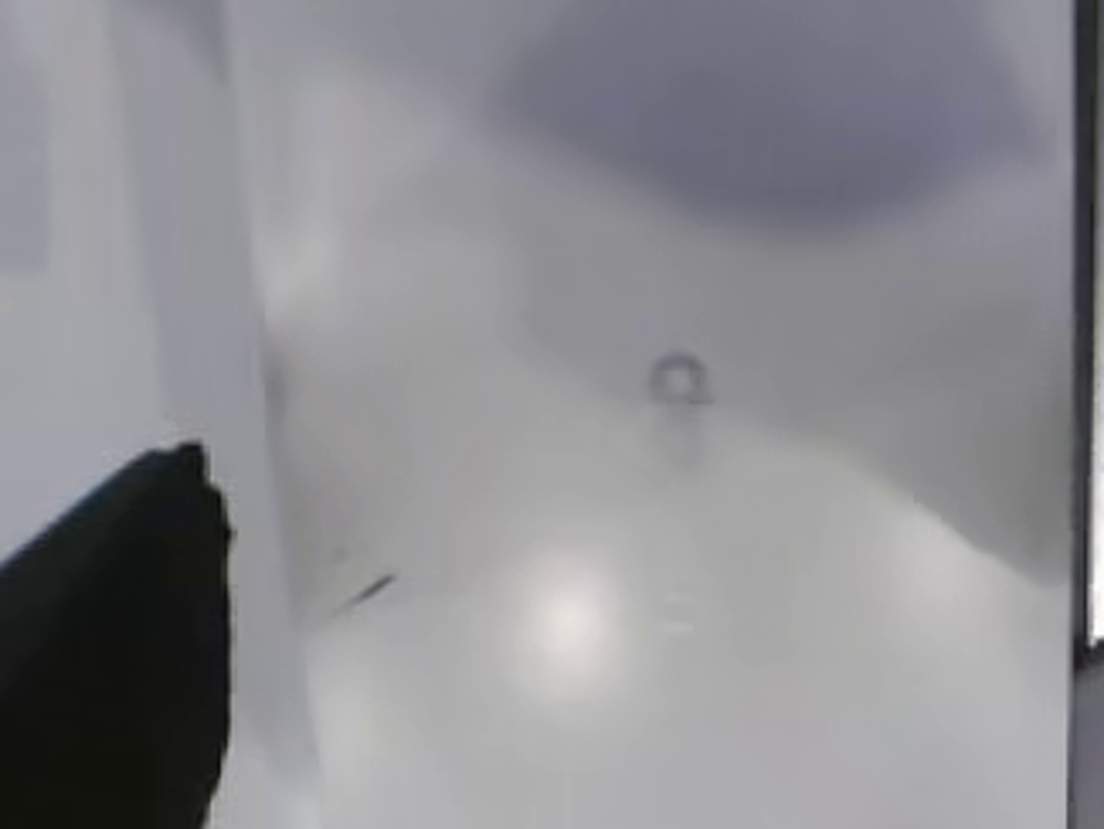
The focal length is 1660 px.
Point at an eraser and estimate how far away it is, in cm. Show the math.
Location: (650, 225)
Opposite edges: (268, 324), (1069, 306)
Span in pixels = √((1069 - 268)² + (324 - 306)²) = 801 px
True span ≈ 6.2 cm
Depth = focal length · true span / span in pixels = 1660 · 6.2 / 801 = 12.8 cm
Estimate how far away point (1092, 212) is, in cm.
16.5
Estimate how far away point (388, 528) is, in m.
0.129
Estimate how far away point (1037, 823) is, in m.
0.146
